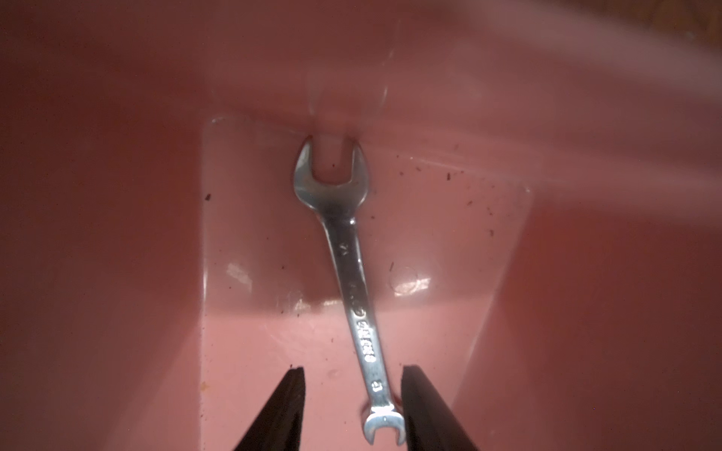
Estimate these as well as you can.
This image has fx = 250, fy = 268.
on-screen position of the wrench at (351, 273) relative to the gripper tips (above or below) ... Above
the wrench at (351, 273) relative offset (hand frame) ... Left: 3 mm, up: 19 mm and forward: 32 mm
